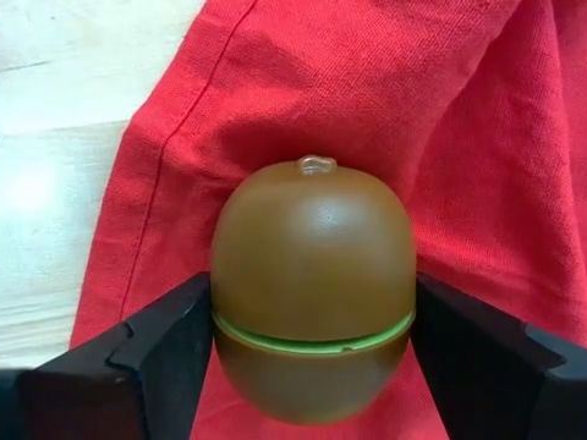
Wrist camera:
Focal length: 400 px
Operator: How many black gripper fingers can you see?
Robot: Two.
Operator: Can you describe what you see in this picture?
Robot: A rounded brown object with a green line around it is between two black gripper fingers, above a red cloth on a pale wooden surface.
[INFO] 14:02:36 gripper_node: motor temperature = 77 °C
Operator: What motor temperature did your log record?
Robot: 77 °C.
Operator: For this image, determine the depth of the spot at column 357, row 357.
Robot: approximately 8.4 cm
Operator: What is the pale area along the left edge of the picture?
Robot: It's a light wooden surface.
